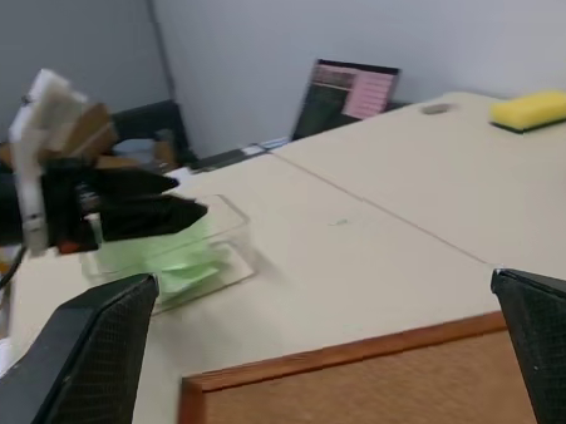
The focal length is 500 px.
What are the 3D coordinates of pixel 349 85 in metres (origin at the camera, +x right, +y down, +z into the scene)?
(0.152, -0.287, 1.154)

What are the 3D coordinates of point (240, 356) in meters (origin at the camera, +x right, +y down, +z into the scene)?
(-0.030, 0.102, 0.341)

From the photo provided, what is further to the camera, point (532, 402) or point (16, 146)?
point (16, 146)

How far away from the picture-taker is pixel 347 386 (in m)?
0.285

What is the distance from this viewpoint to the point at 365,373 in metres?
0.293

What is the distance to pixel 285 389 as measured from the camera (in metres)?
0.293

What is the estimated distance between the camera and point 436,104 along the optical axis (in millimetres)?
850

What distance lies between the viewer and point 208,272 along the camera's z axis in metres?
0.453

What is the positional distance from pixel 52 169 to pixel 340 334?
0.218 m

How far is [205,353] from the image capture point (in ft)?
1.146

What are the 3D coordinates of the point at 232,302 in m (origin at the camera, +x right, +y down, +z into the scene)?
(-0.042, 0.076, 0.408)

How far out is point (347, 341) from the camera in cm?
33.6

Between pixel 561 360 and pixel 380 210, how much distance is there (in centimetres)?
45.1

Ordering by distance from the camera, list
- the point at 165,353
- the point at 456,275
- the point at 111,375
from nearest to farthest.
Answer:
the point at 111,375 → the point at 165,353 → the point at 456,275

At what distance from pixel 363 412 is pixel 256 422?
0.060 m

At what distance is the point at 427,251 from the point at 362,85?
75.4 centimetres

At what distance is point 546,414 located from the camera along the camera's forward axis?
81 mm

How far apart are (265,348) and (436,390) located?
0.123 m

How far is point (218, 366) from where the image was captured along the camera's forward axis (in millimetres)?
334

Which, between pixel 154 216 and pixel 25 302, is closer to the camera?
pixel 154 216

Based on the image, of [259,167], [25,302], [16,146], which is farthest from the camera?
[259,167]

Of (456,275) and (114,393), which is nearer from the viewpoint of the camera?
(114,393)

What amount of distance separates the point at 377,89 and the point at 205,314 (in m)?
0.790
